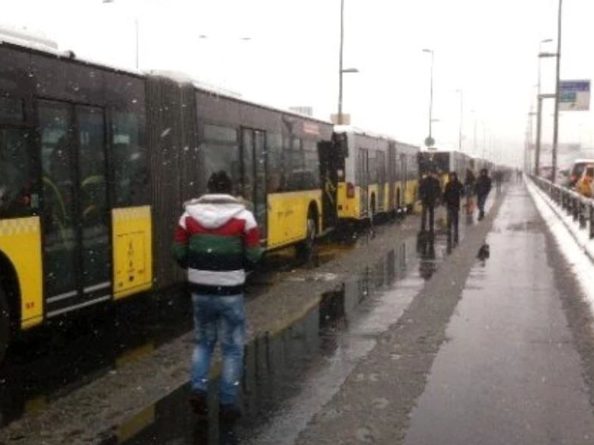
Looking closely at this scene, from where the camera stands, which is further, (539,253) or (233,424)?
(539,253)

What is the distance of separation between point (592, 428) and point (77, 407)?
3.74 metres

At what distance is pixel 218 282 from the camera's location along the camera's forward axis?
6.01m

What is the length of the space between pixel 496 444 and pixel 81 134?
5407 millimetres

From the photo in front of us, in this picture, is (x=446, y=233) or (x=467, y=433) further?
(x=446, y=233)

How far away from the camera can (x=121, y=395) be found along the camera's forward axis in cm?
657

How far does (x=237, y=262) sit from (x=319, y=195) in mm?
12601

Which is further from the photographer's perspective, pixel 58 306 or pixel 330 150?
pixel 330 150

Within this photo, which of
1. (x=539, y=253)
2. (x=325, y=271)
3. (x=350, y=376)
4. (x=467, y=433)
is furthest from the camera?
(x=539, y=253)

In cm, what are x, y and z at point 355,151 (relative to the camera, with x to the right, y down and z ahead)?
(168, -205, 2384)

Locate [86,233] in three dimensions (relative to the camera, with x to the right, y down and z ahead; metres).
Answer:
(-2.20, 0.12, 8.68)

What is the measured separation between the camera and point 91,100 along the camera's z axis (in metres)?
8.91

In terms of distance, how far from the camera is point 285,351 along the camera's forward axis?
26.5ft

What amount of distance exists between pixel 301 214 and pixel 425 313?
6.81 m

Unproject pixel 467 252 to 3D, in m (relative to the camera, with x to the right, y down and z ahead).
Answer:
(3.60, 0.63, 17.45)

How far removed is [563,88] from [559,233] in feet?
63.8

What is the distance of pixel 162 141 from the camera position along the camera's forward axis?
10572mm

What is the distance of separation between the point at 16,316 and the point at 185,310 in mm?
3131

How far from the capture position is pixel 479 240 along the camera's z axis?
20.2 meters

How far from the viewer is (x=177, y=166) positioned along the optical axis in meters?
11.0

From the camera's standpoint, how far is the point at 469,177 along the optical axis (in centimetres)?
3013

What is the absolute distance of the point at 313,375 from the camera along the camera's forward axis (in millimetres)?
7208

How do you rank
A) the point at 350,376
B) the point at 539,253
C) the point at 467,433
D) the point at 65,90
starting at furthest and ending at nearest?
the point at 539,253 > the point at 65,90 > the point at 350,376 > the point at 467,433
